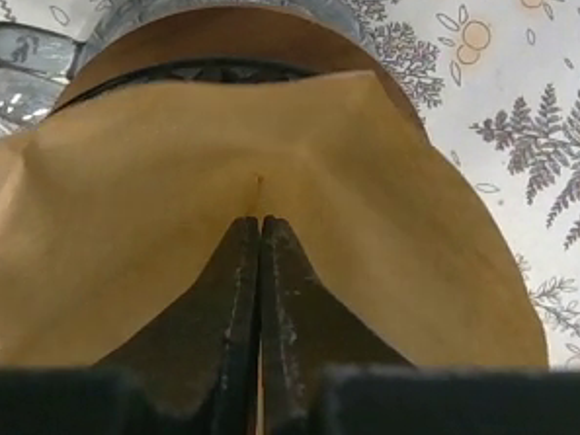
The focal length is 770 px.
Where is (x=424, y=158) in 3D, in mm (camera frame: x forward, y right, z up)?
(127, 22, 10)

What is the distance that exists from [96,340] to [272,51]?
0.073 m

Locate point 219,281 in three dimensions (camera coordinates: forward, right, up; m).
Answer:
(0.108, -0.010, -0.009)

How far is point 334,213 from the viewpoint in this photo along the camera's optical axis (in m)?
0.130

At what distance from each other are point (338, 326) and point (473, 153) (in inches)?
8.62

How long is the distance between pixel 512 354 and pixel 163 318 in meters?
0.064

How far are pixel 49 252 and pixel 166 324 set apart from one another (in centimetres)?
4.3

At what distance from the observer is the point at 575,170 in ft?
0.991

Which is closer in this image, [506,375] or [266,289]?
[506,375]

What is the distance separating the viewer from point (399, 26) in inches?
10.95

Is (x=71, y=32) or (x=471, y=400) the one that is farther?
(x=71, y=32)

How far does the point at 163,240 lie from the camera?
0.432 feet

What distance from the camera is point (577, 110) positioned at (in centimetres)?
29.3

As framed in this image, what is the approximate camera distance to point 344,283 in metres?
0.132

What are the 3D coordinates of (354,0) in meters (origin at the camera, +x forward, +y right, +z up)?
(0.274, 0.023, 0.079)

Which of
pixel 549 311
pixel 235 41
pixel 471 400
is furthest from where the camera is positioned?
pixel 549 311

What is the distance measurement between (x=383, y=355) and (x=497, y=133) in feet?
0.744

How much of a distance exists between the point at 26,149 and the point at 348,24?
6.65 inches

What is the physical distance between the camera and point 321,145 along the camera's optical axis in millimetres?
124

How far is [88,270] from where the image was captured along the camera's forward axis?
0.426 feet

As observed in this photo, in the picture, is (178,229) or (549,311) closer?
(178,229)

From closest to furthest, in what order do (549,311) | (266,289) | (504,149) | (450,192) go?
1. (266,289)
2. (450,192)
3. (504,149)
4. (549,311)

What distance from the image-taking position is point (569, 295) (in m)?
0.322
